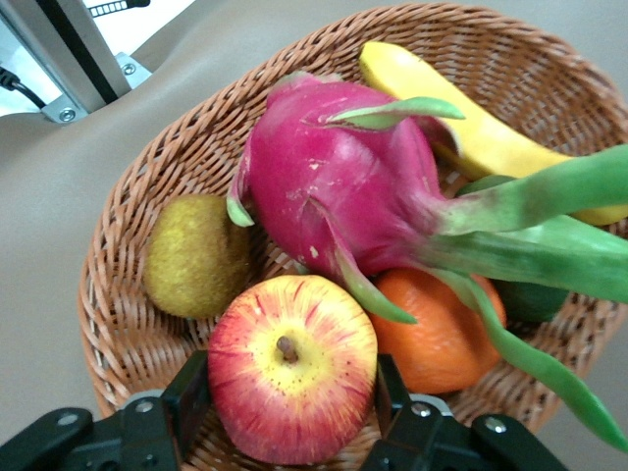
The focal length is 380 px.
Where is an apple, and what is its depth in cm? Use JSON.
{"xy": [292, 348], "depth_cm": 13.6}
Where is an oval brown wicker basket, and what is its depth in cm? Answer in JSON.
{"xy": [515, 69], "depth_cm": 26.9}
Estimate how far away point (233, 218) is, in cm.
19.3
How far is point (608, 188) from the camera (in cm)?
11.3
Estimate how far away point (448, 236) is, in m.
0.161
